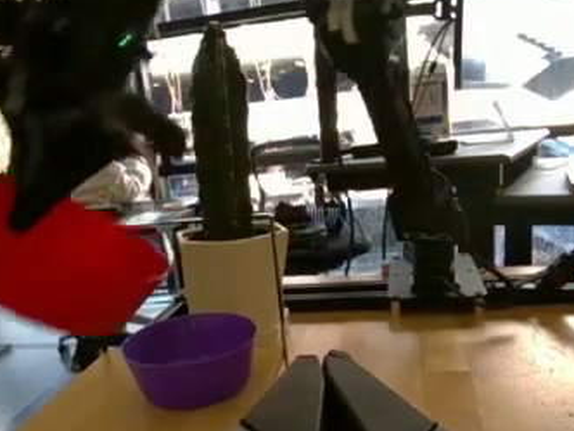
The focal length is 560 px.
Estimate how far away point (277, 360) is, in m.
0.605
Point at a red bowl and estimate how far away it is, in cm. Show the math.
Position in the image: (59, 262)
Edges: (36, 323), (79, 204)
Apparent size = sqrt((79 - 36)^2 + (323 - 204)^2) = 127 px
True size ≈ 8.3 cm
Distance from the camera = focal length * true size / apparent size = 560 * 8.3 / 127 = 36.6 cm
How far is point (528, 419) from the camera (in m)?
0.478
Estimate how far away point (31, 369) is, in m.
2.733
